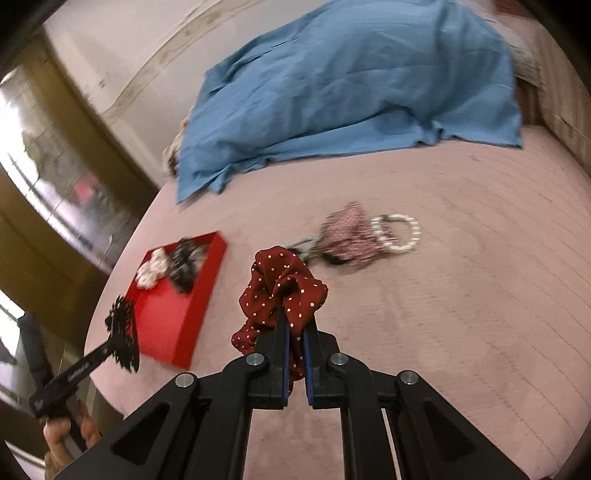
How far apart are the pink cover located at (462, 314) and the red dotted scrunchie located at (281, 288) in real space, point to point?
Approx. 0.198 meters.
Tell me how far into the scene the pink cover located at (462, 314) sits, measured from the camera.
Approx. 0.181 meters.
How far is the red dotted scrunchie located at (281, 288) from me, looking through this camera?
Approx. 0.116 meters.
Checking: how far is the spot at (267, 202) from my camera right now?
Approx. 0.435 meters.
For the spot at (252, 255) and the spot at (231, 109), whose distance to the camera is larger?
The spot at (231, 109).
is the spot at (289, 213) closer than 0.6 meters to the camera
Write 1 for yes and 0 for no.
1
How far back from the lens is the spot at (400, 123)?
Approx. 0.390 meters.
